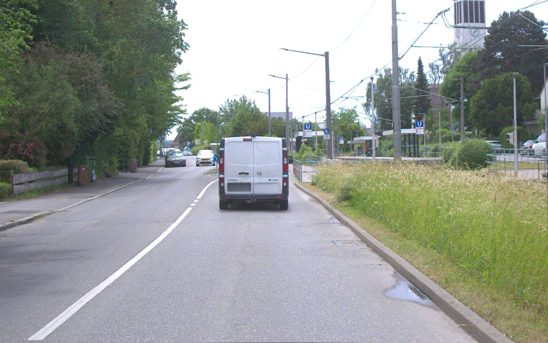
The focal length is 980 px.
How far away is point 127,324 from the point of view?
8.67 metres

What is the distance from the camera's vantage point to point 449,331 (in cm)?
841

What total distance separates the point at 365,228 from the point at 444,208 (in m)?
2.37

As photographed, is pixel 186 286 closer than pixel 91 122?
Yes

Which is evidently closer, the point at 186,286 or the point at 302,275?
the point at 186,286

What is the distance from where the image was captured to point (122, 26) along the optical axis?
156 feet

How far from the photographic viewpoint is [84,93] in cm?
3813

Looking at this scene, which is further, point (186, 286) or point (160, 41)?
point (160, 41)

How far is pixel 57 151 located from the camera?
36410mm

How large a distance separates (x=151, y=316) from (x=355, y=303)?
215 centimetres

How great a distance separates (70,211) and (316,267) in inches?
577

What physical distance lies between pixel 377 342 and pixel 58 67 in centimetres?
3102

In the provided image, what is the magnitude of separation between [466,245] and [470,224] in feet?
3.81

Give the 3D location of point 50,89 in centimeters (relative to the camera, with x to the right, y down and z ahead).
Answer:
(-847, -297, 3742)

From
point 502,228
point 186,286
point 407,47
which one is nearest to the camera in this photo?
point 186,286

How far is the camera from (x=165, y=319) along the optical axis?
352 inches

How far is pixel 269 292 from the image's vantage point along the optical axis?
1075 cm

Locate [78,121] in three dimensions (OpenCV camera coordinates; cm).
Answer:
(-731, -172, 3679)

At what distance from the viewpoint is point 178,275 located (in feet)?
39.7

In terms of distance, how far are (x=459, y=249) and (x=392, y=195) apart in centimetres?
702

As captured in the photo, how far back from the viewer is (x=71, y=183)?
41.1 metres

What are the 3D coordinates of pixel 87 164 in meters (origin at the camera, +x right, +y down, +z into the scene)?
(-8.16, -0.15, 43.21)

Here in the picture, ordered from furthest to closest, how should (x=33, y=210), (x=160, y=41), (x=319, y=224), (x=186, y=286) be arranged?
(x=160, y=41)
(x=33, y=210)
(x=319, y=224)
(x=186, y=286)
